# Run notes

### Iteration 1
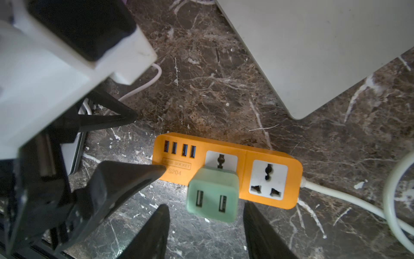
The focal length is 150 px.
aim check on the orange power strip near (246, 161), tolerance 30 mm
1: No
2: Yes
1

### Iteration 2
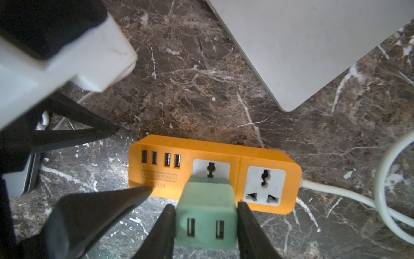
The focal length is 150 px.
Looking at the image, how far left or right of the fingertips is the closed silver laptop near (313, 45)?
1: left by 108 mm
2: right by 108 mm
2
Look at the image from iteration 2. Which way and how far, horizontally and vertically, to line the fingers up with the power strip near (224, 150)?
right by 16 mm / up by 9 mm
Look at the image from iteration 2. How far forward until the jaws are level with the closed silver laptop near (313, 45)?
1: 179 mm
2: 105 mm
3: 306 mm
2
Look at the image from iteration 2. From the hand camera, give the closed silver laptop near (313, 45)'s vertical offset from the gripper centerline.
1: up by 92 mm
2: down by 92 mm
1
